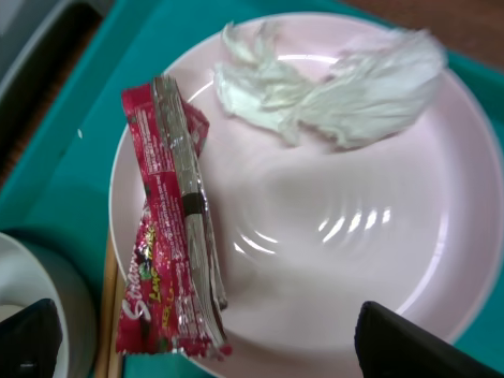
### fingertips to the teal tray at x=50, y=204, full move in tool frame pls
10.3 centimetres left, then 3.1 centimetres down, then 13.2 centimetres forward

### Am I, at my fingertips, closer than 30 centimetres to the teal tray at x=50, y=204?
Yep

